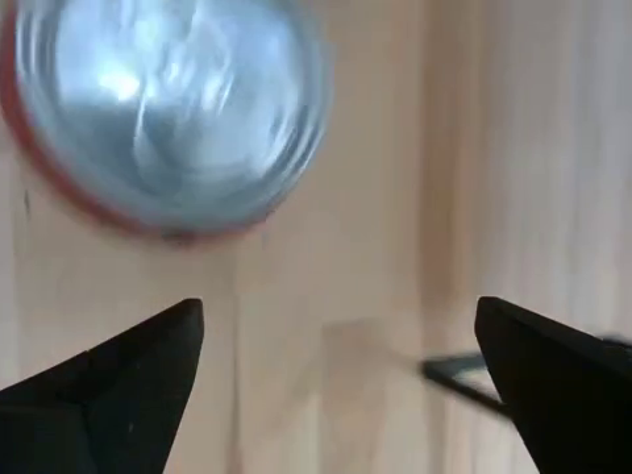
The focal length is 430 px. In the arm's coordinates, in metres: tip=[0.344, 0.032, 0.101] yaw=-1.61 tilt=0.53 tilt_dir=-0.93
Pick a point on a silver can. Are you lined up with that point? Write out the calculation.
Silver can: at (166, 92)
Where the gripper would land: (235, 270)
Error right in the picture ≈ -0.033 m
Error up in the picture ≈ 0.079 m
Picture right, in the arm's axes = (cos(yaw), sin(yaw)) = (cos(-1.61), sin(-1.61)) = (-0.039, -0.999)
Picture up, in the arm's axes = (-sin(yaw), cos(yaw)) = (0.999, -0.039)
Move = error right · picture right + error up · picture up = -0.033 · (-0.039, -0.999) + 0.079 · (0.999, -0.039) = (0.080, 0.030) m
Target = tip + move = (0.344, 0.032) + (0.080, 0.030) = (0.424, 0.062) m
Length of the move = √(0.080² + 0.030²) = 0.085 m
Lined up (within 0.02 m)? 0.085 ≥ 0.02, so no
